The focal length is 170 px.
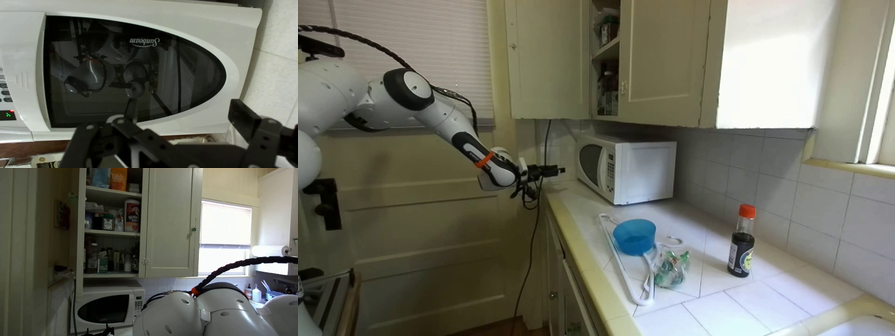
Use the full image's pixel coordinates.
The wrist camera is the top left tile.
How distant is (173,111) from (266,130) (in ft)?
0.84

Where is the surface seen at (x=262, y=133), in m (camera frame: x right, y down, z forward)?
(0.062, 0.027, 0.094)

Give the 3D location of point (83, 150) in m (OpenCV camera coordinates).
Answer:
(-0.034, 0.033, 0.087)

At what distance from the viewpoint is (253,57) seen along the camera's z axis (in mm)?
321

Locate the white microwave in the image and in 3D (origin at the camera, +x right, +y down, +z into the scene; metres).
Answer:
[198, 128], at (0.103, 0.095, 0.370)

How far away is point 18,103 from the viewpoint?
0.25m

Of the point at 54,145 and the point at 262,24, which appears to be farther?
the point at 54,145

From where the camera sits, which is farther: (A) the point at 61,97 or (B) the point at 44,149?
(B) the point at 44,149

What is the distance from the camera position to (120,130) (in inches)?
4.13

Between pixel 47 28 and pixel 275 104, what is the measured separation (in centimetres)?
38.3

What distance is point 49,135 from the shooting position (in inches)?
11.73

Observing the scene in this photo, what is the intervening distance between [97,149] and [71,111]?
22.1 cm

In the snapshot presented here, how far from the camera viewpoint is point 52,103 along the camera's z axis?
0.938 feet

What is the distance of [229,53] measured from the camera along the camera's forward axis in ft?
0.96

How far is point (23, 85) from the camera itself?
24.6 centimetres

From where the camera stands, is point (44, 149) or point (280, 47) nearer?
point (280, 47)

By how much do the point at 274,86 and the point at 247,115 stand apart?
21.2 centimetres

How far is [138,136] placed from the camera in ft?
0.30
